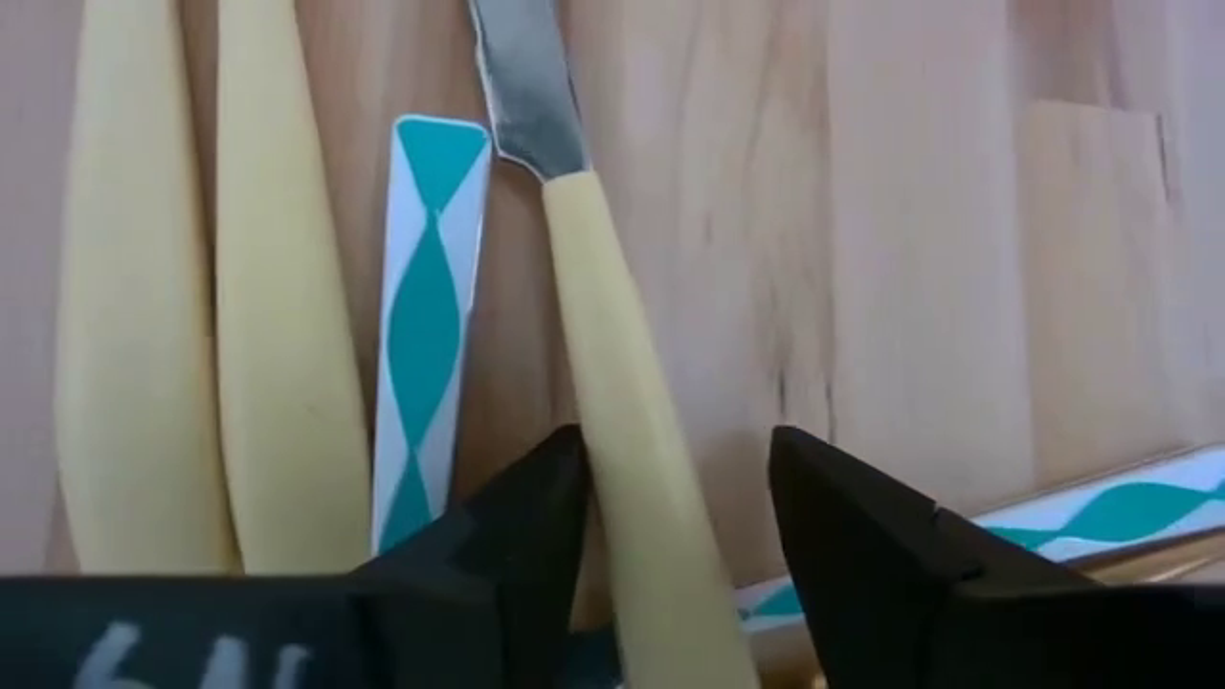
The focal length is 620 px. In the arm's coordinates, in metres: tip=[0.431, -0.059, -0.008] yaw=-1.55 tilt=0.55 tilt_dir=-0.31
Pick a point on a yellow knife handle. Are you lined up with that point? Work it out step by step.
Yellow knife handle: at (623, 422)
Going straight down, the gripper lands at: (679, 453)
Error right in the picture: about -0.013 m
Error up in the picture: about 0.004 m
Picture right, in the arm's axes = (cos(yaw), sin(yaw)) = (cos(-1.55), sin(-1.55)) = (0.021, -1.000)
Picture up, in the arm's axes = (-sin(yaw), cos(yaw)) = (1.000, 0.021)
Move = error right * picture right + error up * picture up = -0.013 * (0.021, -1.000) + 0.004 * (1.000, 0.021) = (0.004, 0.013) m
Goal = tip + move = (0.431, -0.059) + (0.004, 0.013) = (0.435, -0.046) m
Distance to move = sqrt(0.004^2 + 0.013^2) = 0.014 m
Lined up (within 0.02 m)? 0.014 < 0.02, so yes
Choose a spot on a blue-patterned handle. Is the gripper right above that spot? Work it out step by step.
Blue-patterned handle: at (423, 328)
Going straight down, the gripper lands at: (679, 453)
Error right in the picture: about -0.044 m
Error up in the picture: about 0.019 m
Picture right, in the arm's axes = (cos(yaw), sin(yaw)) = (cos(-1.55), sin(-1.55)) = (0.021, -1.000)
Picture up, in the arm's axes = (-sin(yaw), cos(yaw)) = (1.000, 0.021)
Move = error right * picture right + error up * picture up = -0.044 * (0.021, -1.000) + 0.019 * (1.000, 0.021) = (0.018, 0.044) m
Goal = tip + move = (0.431, -0.059) + (0.018, 0.044) = (0.449, -0.015) m
Distance to move = sqrt(0.018^2 + 0.044^2) = 0.048 m
Lined up (within 0.02 m)? 0.048 >= 0.02, so no
